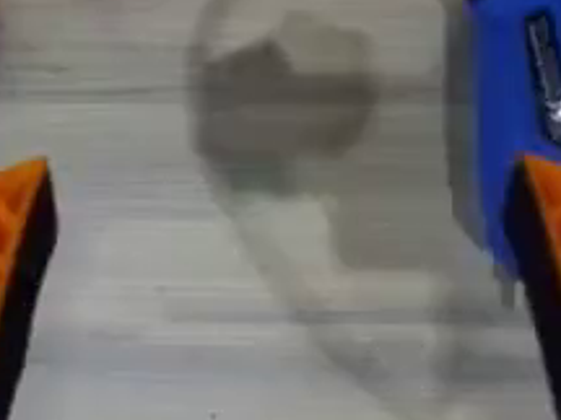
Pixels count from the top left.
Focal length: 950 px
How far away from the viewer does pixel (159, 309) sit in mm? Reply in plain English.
The camera depth at pixel (159, 309) is 392 millimeters.

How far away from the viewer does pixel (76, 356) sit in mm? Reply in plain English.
The camera depth at pixel (76, 356) is 401 millimeters.

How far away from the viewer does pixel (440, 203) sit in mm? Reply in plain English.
The camera depth at pixel (440, 203) is 370 millimeters.

